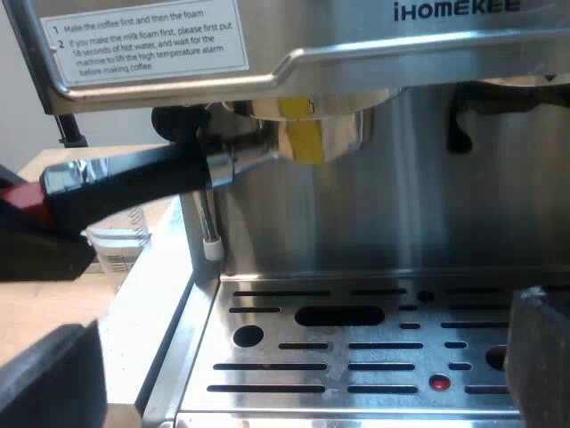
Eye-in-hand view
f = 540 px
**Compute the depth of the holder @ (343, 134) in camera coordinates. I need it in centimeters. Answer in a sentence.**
The z-distance from the camera to the holder @ (343, 134) is 26.4 cm.

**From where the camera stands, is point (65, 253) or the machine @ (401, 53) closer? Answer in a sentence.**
Comparing point (65, 253) and the machine @ (401, 53), the smaller distance from the camera belongs to the machine @ (401, 53).

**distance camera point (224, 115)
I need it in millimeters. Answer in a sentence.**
From the lens, point (224, 115) is about 321 mm away.

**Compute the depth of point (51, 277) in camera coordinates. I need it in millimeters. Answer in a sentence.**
The distance from the camera to point (51, 277) is 246 mm.

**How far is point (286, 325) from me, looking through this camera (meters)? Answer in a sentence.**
The estimated depth of point (286, 325) from the camera is 0.340 m.

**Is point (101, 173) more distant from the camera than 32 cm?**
no

